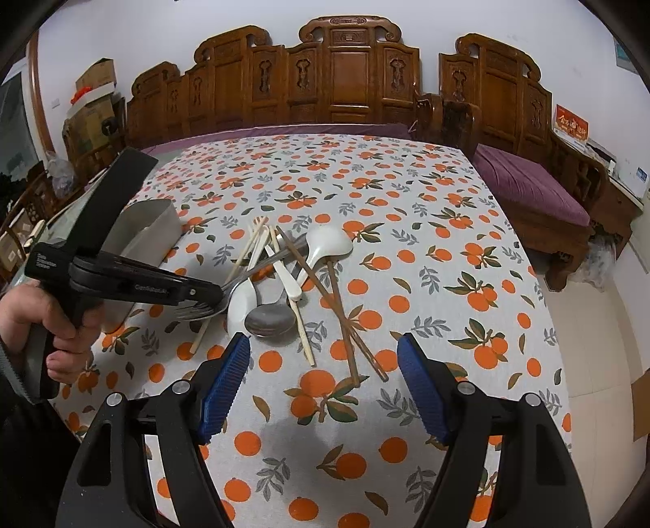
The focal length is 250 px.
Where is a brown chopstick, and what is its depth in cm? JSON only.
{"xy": [328, 297], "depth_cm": 24.6}
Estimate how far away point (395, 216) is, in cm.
33.5
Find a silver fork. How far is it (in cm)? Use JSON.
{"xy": [199, 310], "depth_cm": 23.1}
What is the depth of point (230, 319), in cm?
22.0
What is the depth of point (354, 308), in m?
0.237
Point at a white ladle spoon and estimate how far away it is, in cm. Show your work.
Pixel: (326, 241)
Opposite edges: (309, 250), (346, 234)
Apparent size = sqrt((346 - 309)^2 + (250 - 234)^2) = 40 px
Physical size: about 4.7 cm
Distance = focal length * physical size / apparent size = 250 * 4.7 / 40 = 29.4 cm
